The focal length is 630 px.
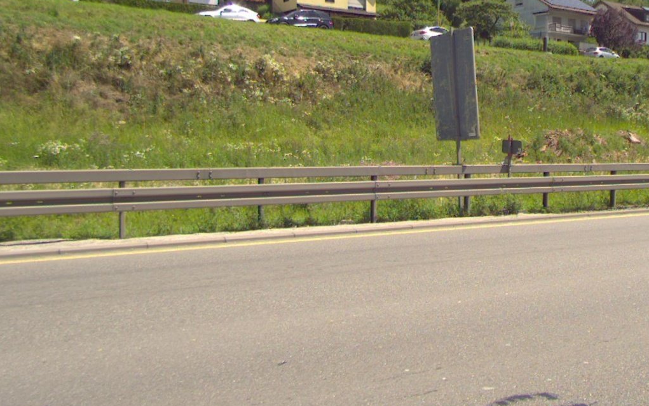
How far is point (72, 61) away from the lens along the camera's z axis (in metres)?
24.4

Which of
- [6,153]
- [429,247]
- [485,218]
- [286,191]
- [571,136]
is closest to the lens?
[429,247]

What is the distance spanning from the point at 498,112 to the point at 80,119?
2048 cm

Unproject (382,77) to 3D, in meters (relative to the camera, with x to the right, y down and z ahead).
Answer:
(3.00, -6.27, 32.01)

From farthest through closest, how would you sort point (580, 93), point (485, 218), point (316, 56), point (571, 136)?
point (580, 93)
point (316, 56)
point (571, 136)
point (485, 218)

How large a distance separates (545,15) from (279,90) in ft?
187

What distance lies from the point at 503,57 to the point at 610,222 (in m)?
33.7

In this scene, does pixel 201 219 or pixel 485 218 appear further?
pixel 485 218

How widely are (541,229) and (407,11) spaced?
195 ft

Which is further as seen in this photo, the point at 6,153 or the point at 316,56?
the point at 316,56

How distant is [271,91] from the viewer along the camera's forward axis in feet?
93.6

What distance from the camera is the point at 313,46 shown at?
33.9 m

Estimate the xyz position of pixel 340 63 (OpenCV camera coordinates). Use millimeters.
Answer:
(839, -7050, 32552)

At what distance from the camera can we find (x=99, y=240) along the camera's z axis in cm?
849

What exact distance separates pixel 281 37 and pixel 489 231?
26421 mm

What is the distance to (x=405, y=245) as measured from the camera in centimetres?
841

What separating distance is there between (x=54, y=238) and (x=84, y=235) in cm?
42

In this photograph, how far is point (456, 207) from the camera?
1148cm

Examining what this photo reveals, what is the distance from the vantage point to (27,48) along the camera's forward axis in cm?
2363

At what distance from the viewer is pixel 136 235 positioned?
8.82 meters

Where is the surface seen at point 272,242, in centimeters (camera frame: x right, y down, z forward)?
(-66, 49, 846)

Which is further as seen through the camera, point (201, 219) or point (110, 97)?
point (110, 97)

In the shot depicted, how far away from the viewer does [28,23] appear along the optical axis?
25828mm
